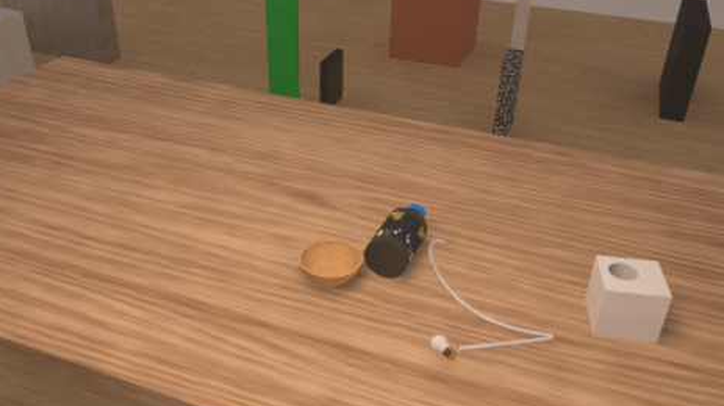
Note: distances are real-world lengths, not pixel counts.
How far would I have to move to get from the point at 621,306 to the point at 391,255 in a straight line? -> about 28.8 centimetres
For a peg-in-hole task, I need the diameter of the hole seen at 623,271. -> about 3.5 centimetres
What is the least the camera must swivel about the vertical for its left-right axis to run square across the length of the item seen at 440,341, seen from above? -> about 35 deg
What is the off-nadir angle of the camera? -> about 58 deg
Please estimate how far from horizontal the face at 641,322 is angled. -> about 90 deg
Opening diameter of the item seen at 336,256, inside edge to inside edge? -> about 7.9 centimetres
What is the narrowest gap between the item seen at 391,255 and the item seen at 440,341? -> about 11.9 centimetres
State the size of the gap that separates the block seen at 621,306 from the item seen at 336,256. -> about 29.5 centimetres
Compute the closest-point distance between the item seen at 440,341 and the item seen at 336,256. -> about 13.8 centimetres
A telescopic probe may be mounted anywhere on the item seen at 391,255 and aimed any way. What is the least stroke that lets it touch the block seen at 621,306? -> about 22.6 centimetres
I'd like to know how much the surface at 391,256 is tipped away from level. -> about 89 deg
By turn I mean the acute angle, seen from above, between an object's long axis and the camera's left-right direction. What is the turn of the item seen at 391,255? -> about 67 deg
